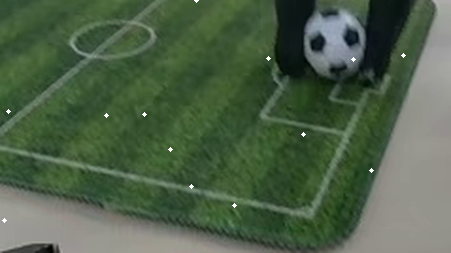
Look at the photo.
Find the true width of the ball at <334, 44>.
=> The ball at <334, 44>: about 2.2 cm.
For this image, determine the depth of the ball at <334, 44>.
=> The ball at <334, 44> sits about 25.6 cm away.
